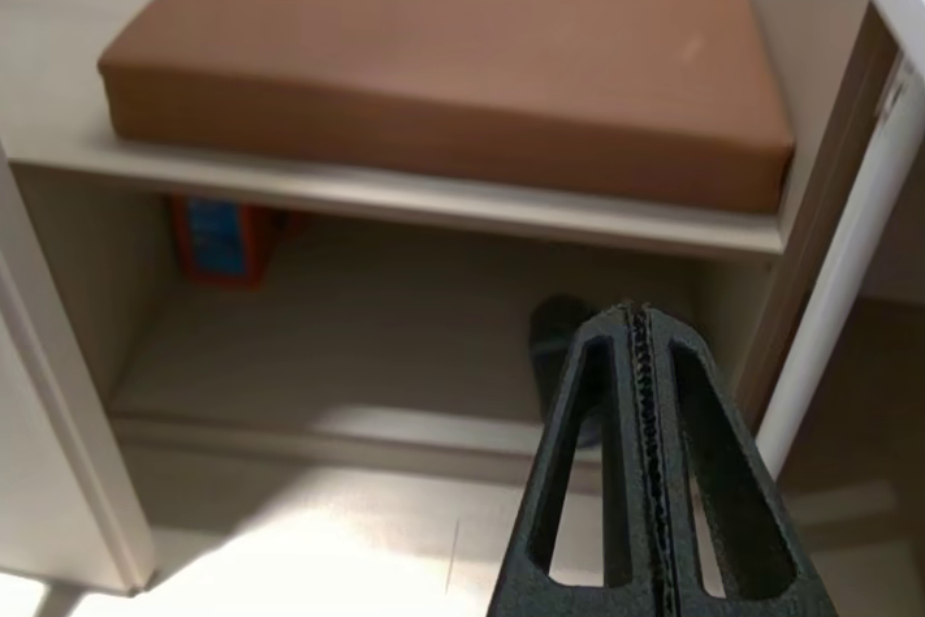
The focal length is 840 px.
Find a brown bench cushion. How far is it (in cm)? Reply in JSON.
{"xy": [355, 48], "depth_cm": 82.8}
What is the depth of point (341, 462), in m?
1.07
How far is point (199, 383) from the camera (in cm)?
107.7
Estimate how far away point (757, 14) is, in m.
1.01
